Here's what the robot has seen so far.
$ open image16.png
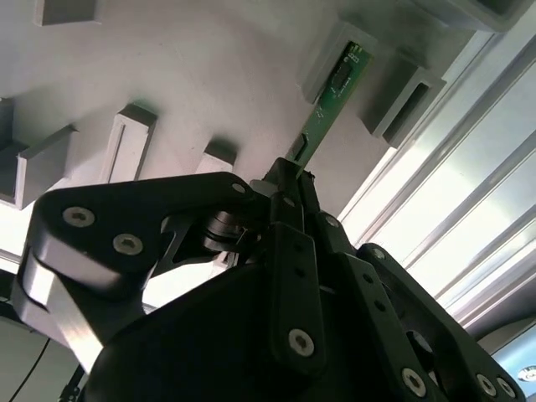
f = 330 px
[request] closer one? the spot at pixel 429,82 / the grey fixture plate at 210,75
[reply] the spot at pixel 429,82
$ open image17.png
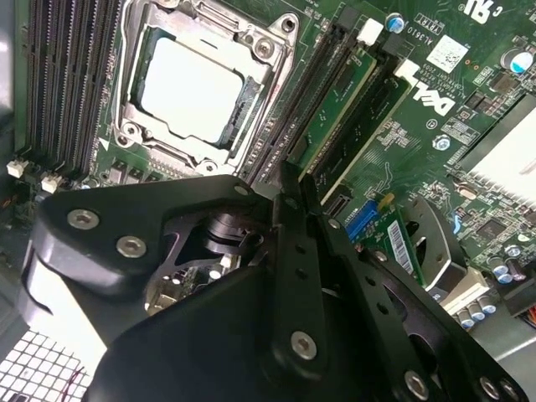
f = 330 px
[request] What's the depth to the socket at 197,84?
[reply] around 0.16 m
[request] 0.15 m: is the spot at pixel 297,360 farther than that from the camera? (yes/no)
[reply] no
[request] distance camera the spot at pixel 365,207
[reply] around 0.19 m
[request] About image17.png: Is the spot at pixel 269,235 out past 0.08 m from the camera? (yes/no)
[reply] yes
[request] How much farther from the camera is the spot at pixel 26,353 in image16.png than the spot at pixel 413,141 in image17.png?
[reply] 1.28 m
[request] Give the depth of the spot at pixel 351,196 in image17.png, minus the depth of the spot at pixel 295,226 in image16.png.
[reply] 0.07 m
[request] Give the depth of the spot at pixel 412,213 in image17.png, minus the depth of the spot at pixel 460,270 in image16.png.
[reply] -0.08 m
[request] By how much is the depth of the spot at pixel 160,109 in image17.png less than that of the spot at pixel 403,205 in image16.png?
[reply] 0.04 m
